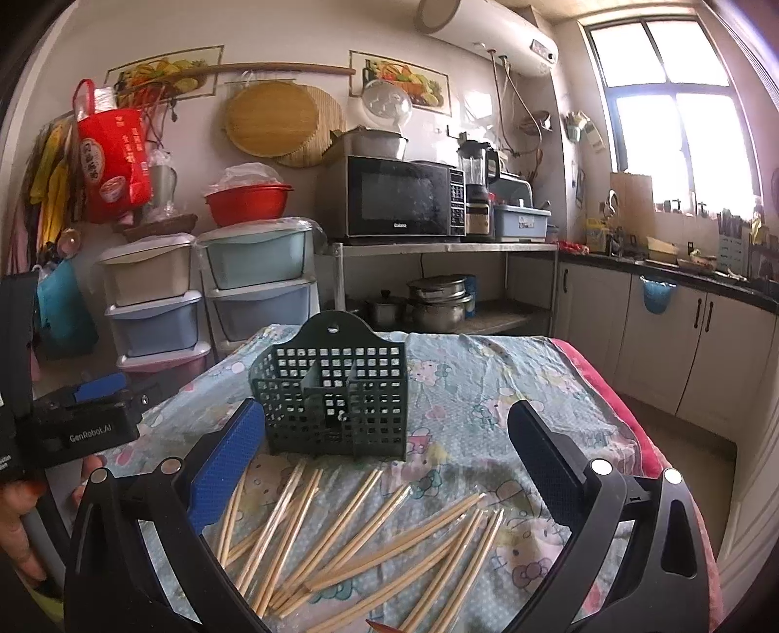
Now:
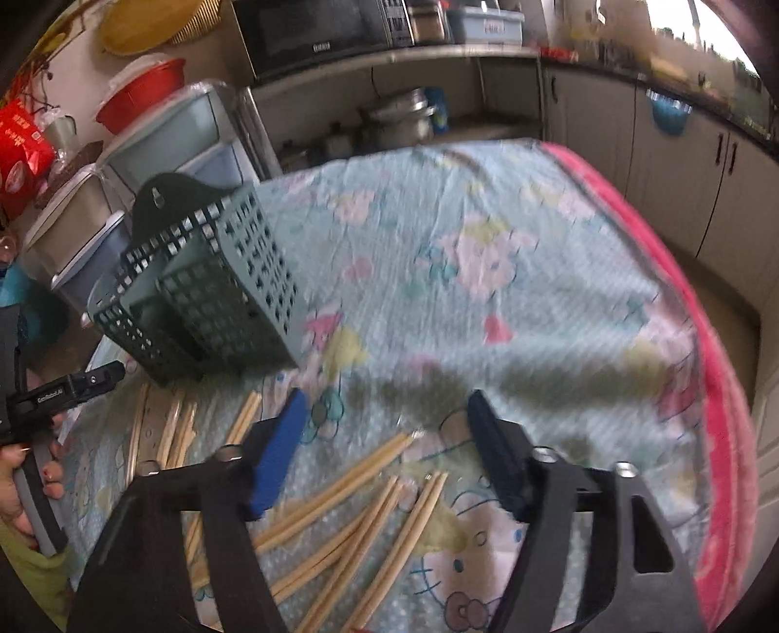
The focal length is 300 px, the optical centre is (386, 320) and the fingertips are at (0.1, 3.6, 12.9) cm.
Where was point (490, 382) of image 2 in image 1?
[522, 469]
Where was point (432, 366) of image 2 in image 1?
[492, 462]
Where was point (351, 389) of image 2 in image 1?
[446, 471]
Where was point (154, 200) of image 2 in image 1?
[328, 325]
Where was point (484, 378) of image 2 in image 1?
[519, 467]
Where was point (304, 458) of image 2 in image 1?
[416, 505]
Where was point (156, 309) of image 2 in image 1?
[318, 397]
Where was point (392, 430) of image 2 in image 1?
[471, 491]
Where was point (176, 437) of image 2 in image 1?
[301, 488]
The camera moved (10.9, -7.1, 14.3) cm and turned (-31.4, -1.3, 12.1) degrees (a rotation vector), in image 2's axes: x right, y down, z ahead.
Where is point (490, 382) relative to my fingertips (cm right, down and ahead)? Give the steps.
In image 1: (522, 469)
Lens distortion: too large to triangulate
Estimated depth ~ 16.2 cm
Right of the camera ~ 5.9 cm
Down from the camera ~ 3.6 cm
Offset = (right, down, depth) - fingertips = (5.9, 3.6, 16.2) - (0.1, 3.6, 12.9) = (5.8, 0.0, 3.3) cm
Between the fingers? no
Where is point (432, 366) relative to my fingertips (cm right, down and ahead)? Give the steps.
In image 1: (492, 462)
Lens distortion: too large to triangulate
Estimated depth ~ 17.7 cm
Right of the camera = (x - centre x) * depth / focal length = (432 - 386) * 17.7 / 300 = 2.7 cm
Down from the camera = (y - centre y) * depth / focal length = (366 - 320) * 17.7 / 300 = 2.7 cm
Offset = (right, down, depth) - fingertips = (2.7, 2.7, 17.7) - (0.1, 3.6, 12.9) = (2.6, -0.9, 4.8) cm
Between the fingers? no
